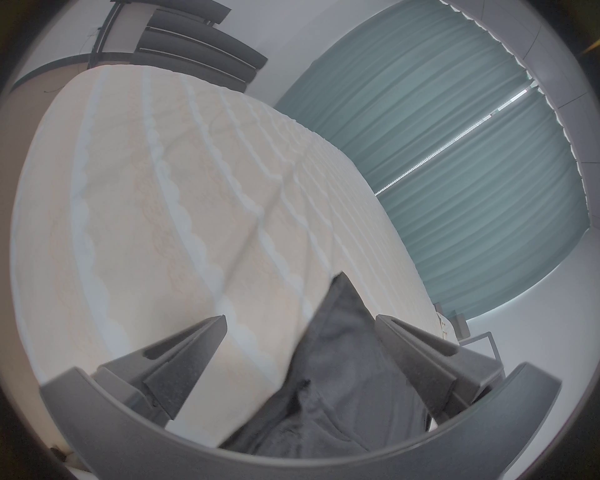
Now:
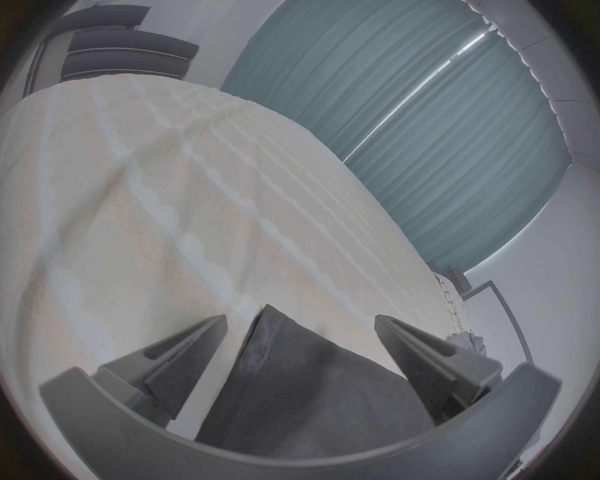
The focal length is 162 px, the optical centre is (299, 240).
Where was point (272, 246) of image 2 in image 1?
[338, 247]
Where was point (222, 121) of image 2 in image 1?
[305, 156]
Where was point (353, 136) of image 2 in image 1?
[389, 173]
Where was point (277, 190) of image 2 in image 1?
[338, 216]
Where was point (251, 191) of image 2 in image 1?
[328, 214]
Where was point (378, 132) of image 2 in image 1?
[412, 173]
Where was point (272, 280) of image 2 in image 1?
[338, 263]
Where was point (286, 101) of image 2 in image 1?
[336, 129]
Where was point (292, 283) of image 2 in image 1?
[345, 268]
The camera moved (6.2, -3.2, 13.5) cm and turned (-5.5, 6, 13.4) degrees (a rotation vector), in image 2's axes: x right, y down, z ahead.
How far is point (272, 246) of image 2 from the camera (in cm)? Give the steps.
In image 1: (338, 247)
Lens distortion: small
Without the rotation = (338, 247) rotated by (5.5, -6, -13.4) degrees = (319, 224)
Parallax in x = 319 − 272 = 47 px
Pixels from centre = 319 − 299 = 20 px
Depth = (focal length × move right − pixels from centre × move ahead) / parallax = (162 × 6.2 − 20 × 13.5) / 47 = (1004.4 − 270) / 47 = 734.4 / 47 = 15.6 cm
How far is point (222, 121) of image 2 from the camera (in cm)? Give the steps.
In image 1: (305, 156)
Lens distortion: too large to triangulate
Depth ≈ 24.0 cm
